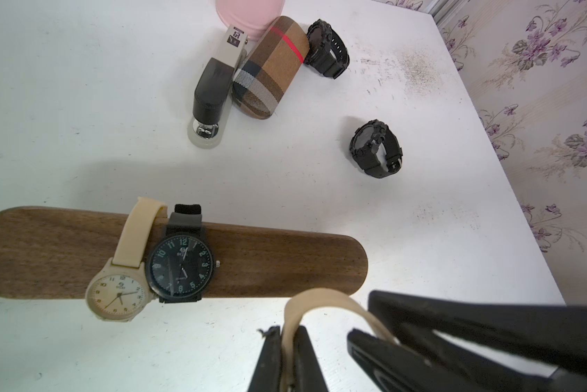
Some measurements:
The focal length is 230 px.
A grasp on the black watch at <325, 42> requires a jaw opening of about 7.3 centimetres.
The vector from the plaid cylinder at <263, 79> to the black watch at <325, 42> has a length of 11.7 centimetres.
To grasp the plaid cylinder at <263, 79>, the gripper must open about 5.8 centimetres.
